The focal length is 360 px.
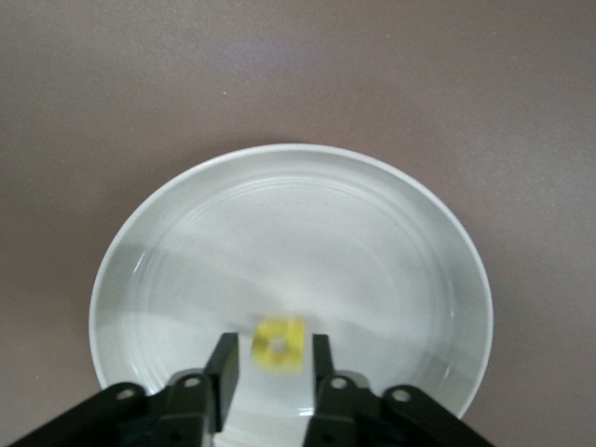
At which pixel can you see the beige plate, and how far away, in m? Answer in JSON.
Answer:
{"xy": [372, 242], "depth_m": 0.186}

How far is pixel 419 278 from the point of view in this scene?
0.622 ft

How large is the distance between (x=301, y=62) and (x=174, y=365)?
0.17m

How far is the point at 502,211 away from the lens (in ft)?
0.63

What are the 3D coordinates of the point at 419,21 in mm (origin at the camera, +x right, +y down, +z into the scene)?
(56, -96, 168)

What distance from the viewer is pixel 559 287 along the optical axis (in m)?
0.20

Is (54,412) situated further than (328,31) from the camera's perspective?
Yes

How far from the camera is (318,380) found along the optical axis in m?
0.12

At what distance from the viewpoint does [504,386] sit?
0.708 feet

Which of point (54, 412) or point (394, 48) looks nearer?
point (394, 48)

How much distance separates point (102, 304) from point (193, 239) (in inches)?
2.05

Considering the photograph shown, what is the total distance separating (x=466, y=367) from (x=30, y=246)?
240 millimetres

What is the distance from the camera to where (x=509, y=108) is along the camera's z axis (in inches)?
7.02

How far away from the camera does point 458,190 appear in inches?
7.38

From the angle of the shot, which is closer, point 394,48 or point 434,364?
point 394,48

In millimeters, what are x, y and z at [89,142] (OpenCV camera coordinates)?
(-105, -41, 178)

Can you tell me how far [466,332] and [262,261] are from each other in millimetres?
112

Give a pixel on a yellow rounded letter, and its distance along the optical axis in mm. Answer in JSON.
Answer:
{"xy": [280, 345], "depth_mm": 181}

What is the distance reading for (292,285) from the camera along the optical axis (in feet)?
0.63
